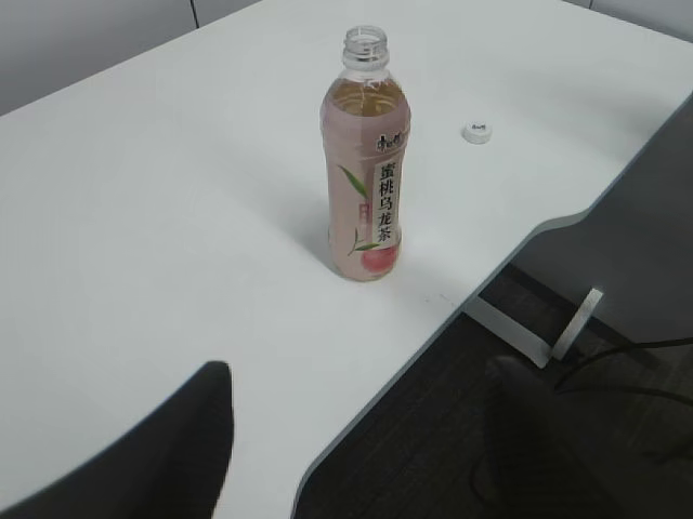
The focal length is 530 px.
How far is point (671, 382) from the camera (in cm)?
106.3
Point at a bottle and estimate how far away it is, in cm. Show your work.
Location: (364, 112)
Edges: (326, 153), (403, 153)
Size in pixels = 403 - 326 = 77 px
True size ≈ 4.7 cm
Distance = focal length * true size / size in pixels = 530 * 4.7 / 77 = 32.4 cm
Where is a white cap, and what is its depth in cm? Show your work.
Location: (478, 132)
Edges: (466, 126), (490, 138)
Size in pixels = sqrt((490 - 466)^2 + (138 - 126)^2) = 27 px
True size ≈ 2.6 cm
Distance = focal length * true size / size in pixels = 530 * 2.6 / 27 = 51.0 cm
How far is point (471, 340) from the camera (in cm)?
112.9
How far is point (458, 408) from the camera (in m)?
1.032
